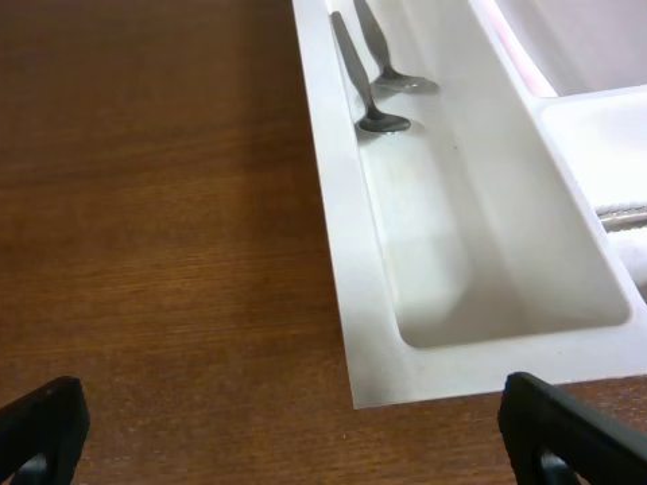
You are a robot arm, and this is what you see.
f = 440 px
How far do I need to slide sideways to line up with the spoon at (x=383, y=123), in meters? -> Right 0.049 m
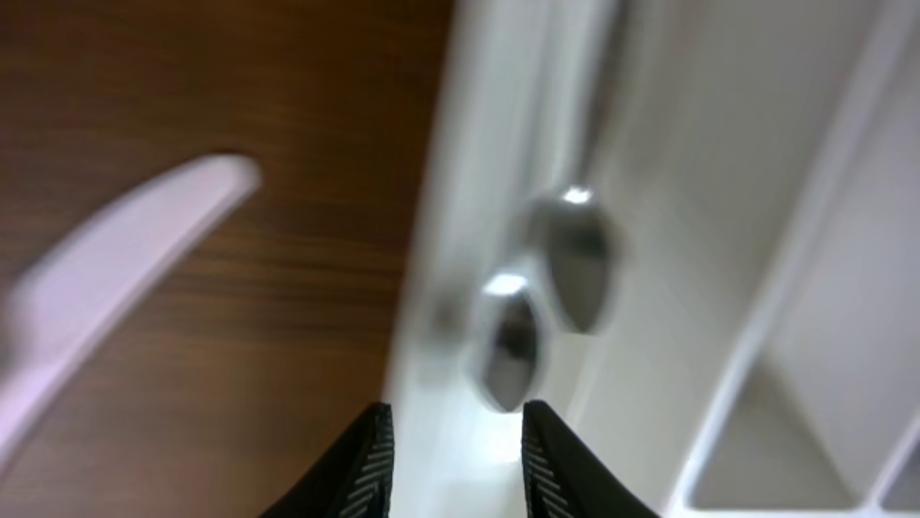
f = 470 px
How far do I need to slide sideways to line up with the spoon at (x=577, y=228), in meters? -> Right 0.039 m
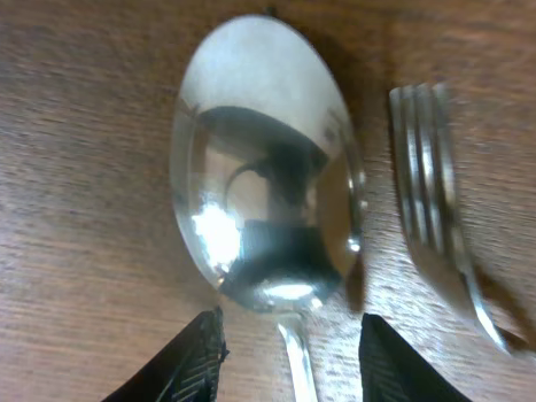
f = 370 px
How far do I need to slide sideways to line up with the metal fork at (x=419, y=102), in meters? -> Right 0.030 m
